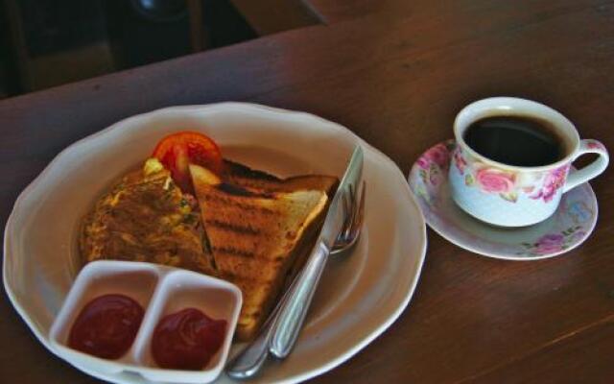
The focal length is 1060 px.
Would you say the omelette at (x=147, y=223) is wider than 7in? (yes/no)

No

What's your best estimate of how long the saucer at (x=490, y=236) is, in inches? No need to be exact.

5in

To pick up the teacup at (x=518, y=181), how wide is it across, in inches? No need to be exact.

4in

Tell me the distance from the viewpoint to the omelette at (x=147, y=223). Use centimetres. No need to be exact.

74cm

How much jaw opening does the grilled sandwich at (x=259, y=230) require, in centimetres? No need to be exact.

8cm

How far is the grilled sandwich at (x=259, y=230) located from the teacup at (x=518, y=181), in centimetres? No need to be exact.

18cm

